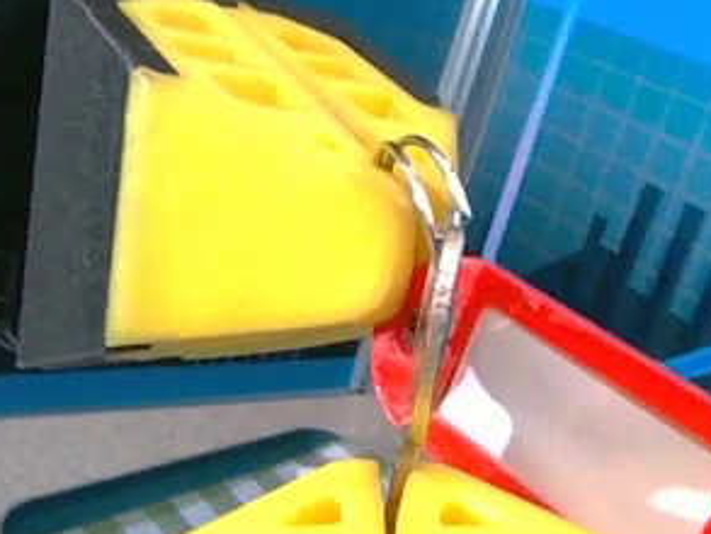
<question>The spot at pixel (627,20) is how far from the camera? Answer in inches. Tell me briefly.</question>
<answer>Somewhere near 31.4 inches.</answer>
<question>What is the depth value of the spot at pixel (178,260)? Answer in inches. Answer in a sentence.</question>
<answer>Its depth is about 4.5 inches.</answer>
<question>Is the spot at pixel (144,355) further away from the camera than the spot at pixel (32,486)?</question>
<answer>No</answer>
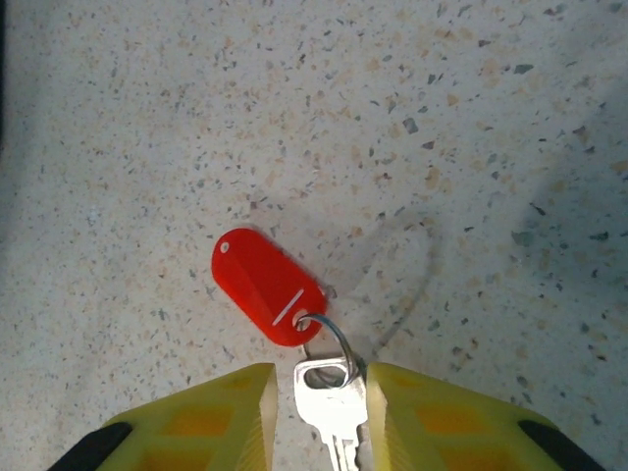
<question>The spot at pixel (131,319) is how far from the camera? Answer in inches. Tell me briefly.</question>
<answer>Somewhere near 6.8 inches.</answer>
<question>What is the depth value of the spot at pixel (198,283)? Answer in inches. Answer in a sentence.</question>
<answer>Its depth is about 5.8 inches.</answer>
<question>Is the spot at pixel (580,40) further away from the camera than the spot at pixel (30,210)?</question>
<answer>No</answer>
